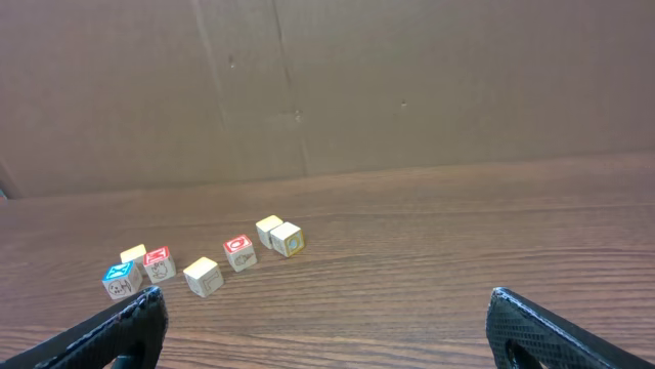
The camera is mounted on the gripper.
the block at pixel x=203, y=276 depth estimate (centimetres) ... 37.6
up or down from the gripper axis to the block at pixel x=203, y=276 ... down
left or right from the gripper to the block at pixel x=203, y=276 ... left
